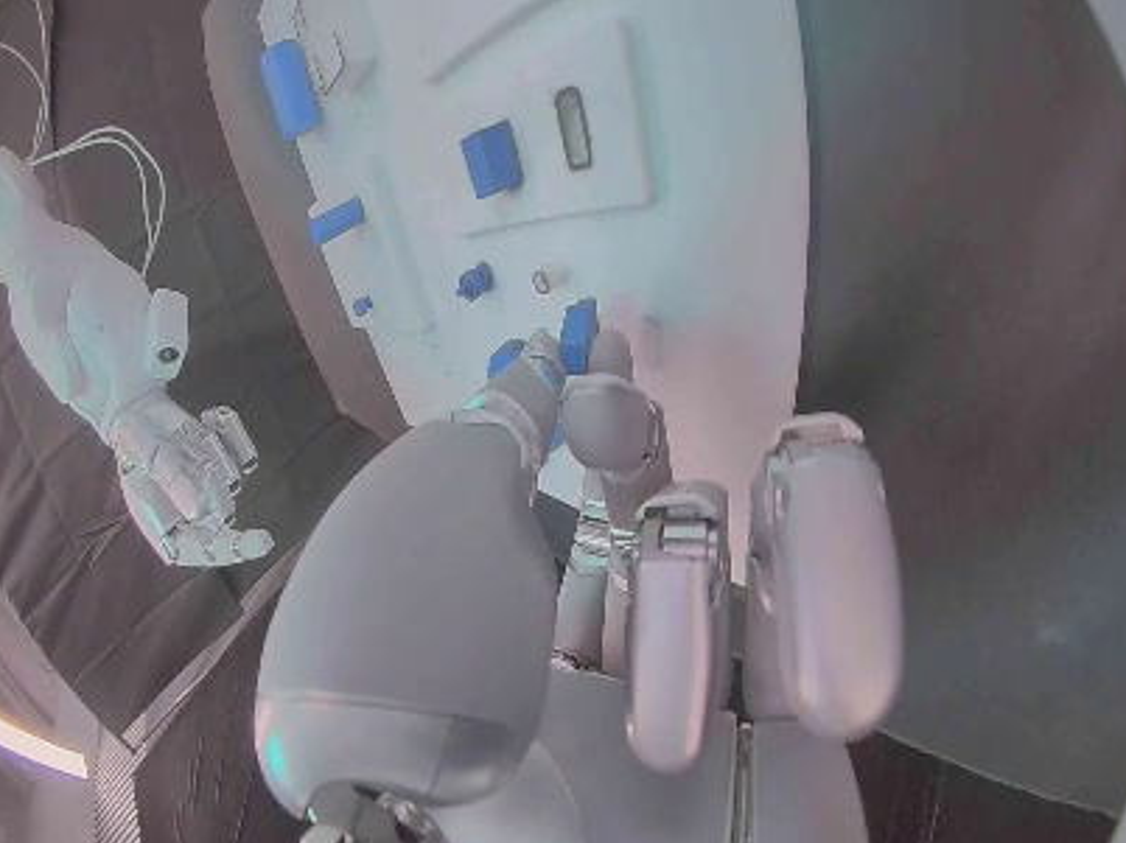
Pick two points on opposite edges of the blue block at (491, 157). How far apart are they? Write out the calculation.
Real span: about 2.0 cm
Endpoints: (484, 130), (501, 189)
Apparent span = sqrt((501 - 484)^2 + (189 - 130)^2) = 61 px
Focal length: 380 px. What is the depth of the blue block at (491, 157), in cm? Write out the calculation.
Distance from the camera = focal length * real span / apparent span = 380 * 2.0 / 61 = 12.5 cm
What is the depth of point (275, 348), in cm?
95.7
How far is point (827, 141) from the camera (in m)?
0.075
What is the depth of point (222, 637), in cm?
91.1
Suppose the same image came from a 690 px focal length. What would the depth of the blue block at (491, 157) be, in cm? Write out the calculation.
Distance from the camera = focal length * real span / apparent span = 690 * 2.0 / 61 = 22.6 cm
